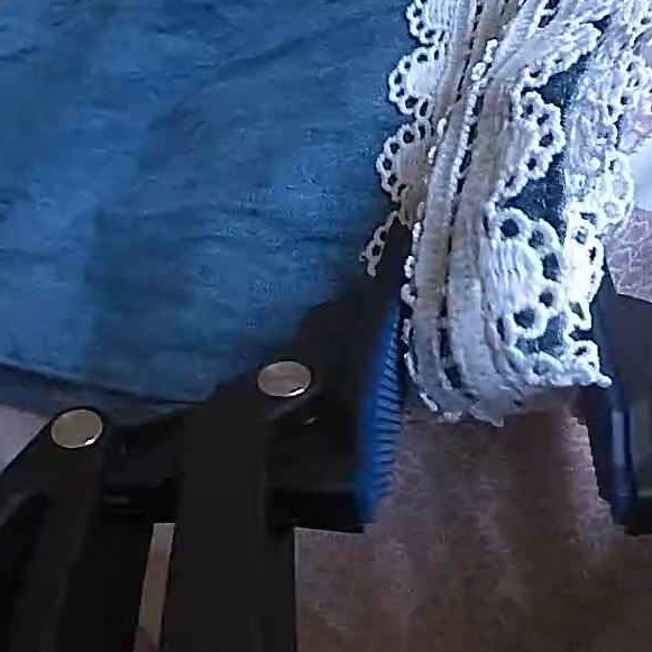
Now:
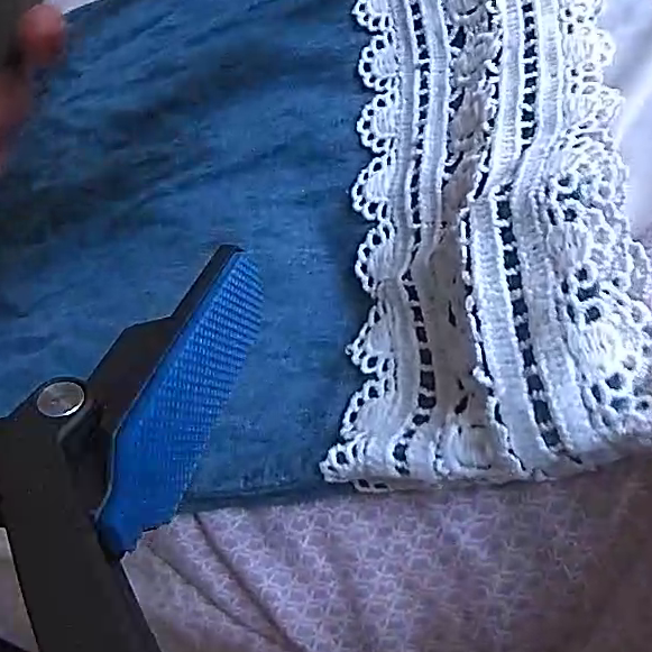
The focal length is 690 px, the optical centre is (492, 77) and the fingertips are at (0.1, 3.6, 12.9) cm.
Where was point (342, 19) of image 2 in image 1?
out of view
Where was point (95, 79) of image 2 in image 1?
out of view
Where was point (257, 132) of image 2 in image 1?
[302, 18]
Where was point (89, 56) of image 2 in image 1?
out of view
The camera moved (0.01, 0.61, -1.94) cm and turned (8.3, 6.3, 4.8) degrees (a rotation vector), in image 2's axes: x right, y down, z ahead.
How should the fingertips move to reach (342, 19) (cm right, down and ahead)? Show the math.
Match in image 1: out of view, so can't triangulate
Estimated depth ≈ 19.9 cm
Right of the camera = (x - centre x) * depth / focal length = (342 - 492) * 19.9 / 690 = -4.3 cm
Down from the camera = (y - centre y) * depth / focal length = (19 - 77) * 19.9 / 690 = -1.7 cm
Offset = (right, down, depth) - fingertips = (-4.3, -1.7, 19.9) - (0.1, 3.6, 12.9) = (-4.4, -5.3, 7.0) cm
If I closed now, would that point be between the fingertips? no
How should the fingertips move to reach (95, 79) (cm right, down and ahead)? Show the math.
Match in image 1: out of view, so can't triangulate
Estimated depth ≈ 24.1 cm
Right of the camera ≈ -15.7 cm
Down from the camera ≈ 0.1 cm
Offset = (right, down, depth) - fingertips = (-15.7, 0.1, 24.1) - (0.1, 3.6, 12.9) = (-15.8, -3.5, 11.2) cm
If I closed now, would that point be between the fingertips? no
